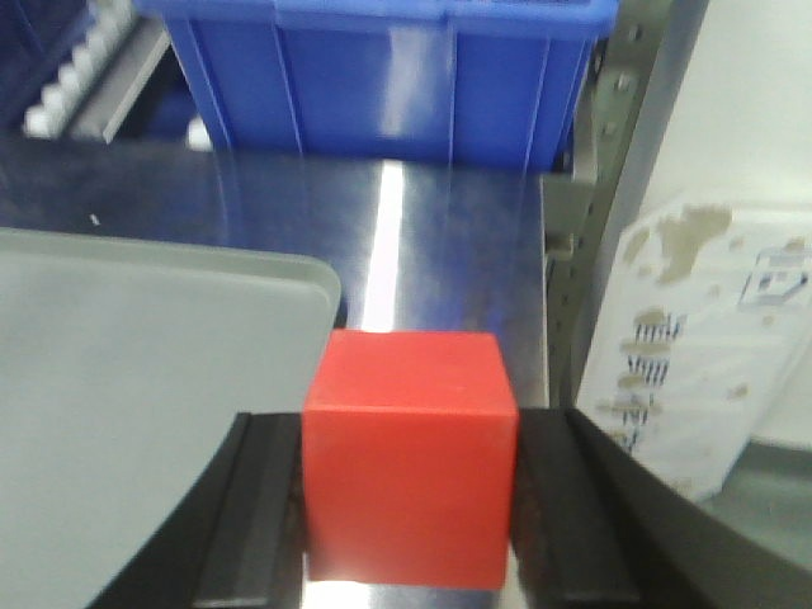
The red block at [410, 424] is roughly 0.034 meters across.
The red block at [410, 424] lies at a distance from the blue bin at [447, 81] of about 0.415 meters.
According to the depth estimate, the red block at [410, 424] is 0.099 meters from the camera.
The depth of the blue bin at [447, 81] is 0.475 meters.
